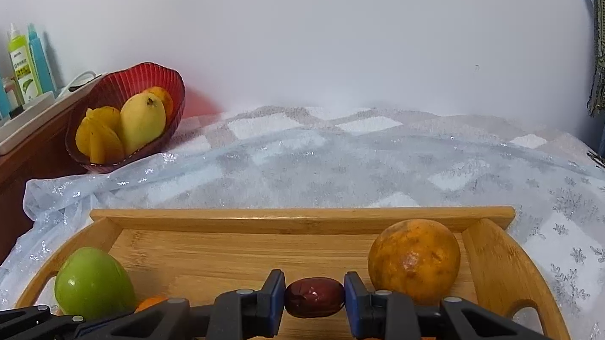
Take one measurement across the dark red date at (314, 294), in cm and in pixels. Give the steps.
Real size ~ 1.7 cm
Edge pixels: (314, 277), (314, 317)
Apparent size = 317 - 277 = 40 px
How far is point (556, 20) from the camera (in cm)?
33.9
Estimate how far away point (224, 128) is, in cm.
45.8
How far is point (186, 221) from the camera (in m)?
0.242
